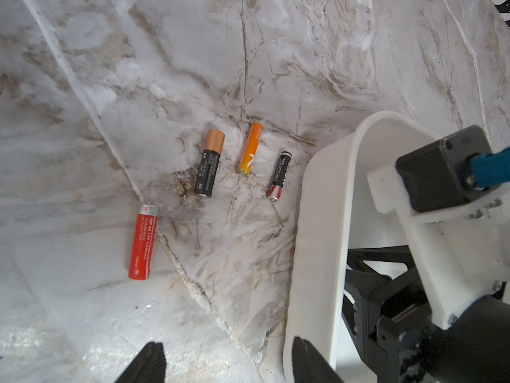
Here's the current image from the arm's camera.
Input: What three-part shift, in the hand's frame, reaches the red battery seen at <147, 218>?
Output: The red battery seen at <147, 218> is 56 mm to the left, 16 mm up and 82 mm forward.
Input: Is the tool tip left of the orange battery seen at <255, 130>? (Y/N)
Output: Y.
Input: The orange battery seen at <255, 130>: still ahead of the fingertips after they advance 65 mm in the direction they face? (Y/N)
Output: Y.
